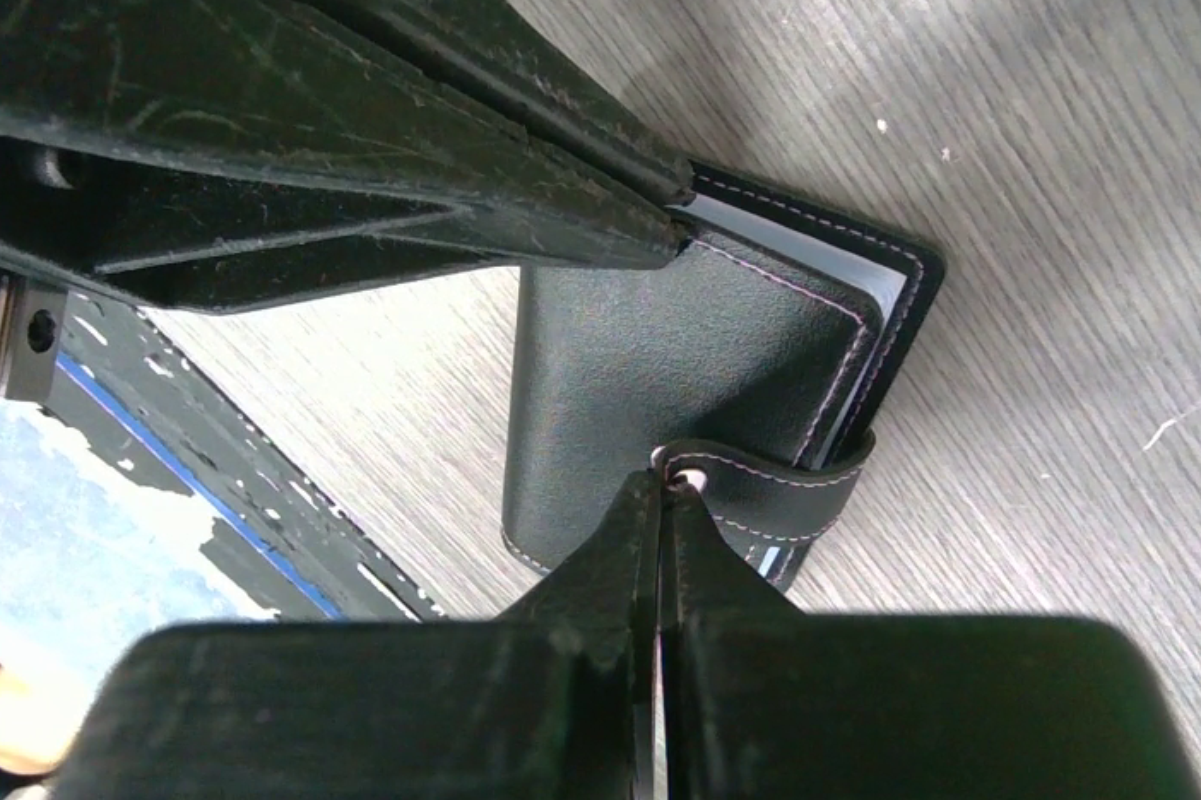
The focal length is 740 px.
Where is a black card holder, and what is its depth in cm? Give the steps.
Position in the image: (709, 366)
Edge pixels: (517, 328), (865, 457)
Apparent size = sqrt((865 - 517)^2 + (457 - 328)^2) = 371 px
Actual size ≈ 7.5 cm
Distance = focal length * actual size / apparent size = 740 * 7.5 / 371 = 15.0 cm
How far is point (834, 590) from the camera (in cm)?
19.4
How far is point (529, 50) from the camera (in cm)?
9.1
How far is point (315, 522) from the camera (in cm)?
27.8
